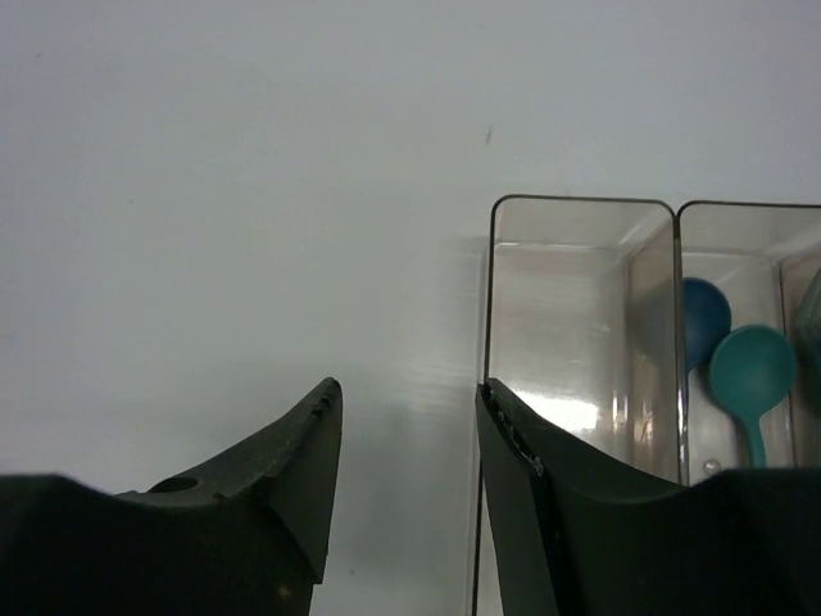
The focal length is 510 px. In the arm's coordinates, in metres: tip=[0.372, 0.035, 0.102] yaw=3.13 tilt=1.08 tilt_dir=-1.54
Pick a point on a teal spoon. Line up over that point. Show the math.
Teal spoon: pixel (751, 375)
Where the gripper would land: (429, 409)
Gap right in the picture ≈ 0.154 m
Gap up in the picture ≈ 0.014 m
Picture right, in the arm's axes = (cos(yaw), sin(yaw)) = (cos(3.13), sin(3.13)) = (-1.000, 0.012)
Picture up, in the arm's axes = (-sin(yaw), cos(yaw)) = (-0.012, -1.000)
Move = gap right * picture right + gap up * picture up = 0.154 * (-1.000, 0.012) + 0.014 * (-0.012, -1.000) = (-0.154, -0.012) m
Target = tip + move = (0.372, 0.035) + (-0.154, -0.012) = (0.218, 0.023) m
Length of the move = sqrt((-0.154)^2 + (-0.012)^2) = 0.154 m
Lined up already (within 0.02 m)? 0.154 >= 0.02, so no
